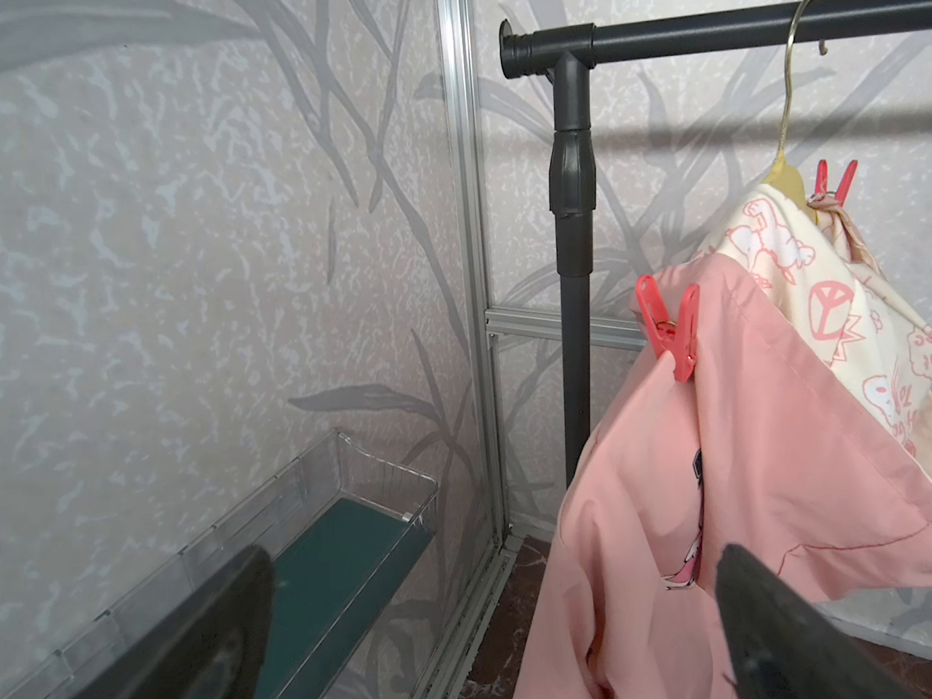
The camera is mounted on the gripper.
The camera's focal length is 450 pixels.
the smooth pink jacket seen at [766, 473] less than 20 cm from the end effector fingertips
no
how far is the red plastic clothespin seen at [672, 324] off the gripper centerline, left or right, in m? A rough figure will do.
0.09 m right
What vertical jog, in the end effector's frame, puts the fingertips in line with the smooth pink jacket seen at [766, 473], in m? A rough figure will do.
0.11 m down
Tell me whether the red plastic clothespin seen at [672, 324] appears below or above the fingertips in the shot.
above
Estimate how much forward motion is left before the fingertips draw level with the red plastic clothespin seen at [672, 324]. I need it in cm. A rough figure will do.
approximately 15 cm
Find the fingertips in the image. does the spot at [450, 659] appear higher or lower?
lower
